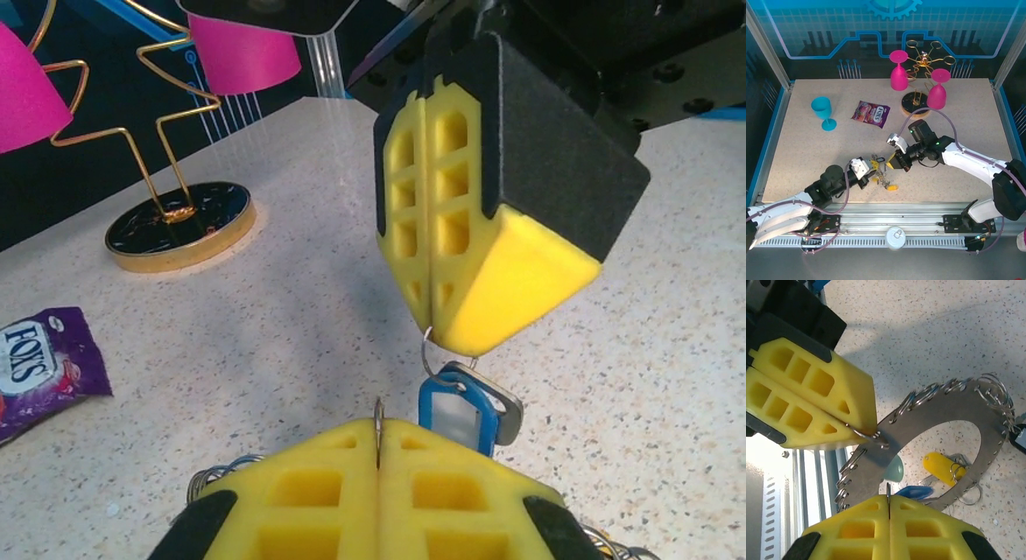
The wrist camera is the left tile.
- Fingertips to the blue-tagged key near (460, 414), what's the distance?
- around 3.2 cm
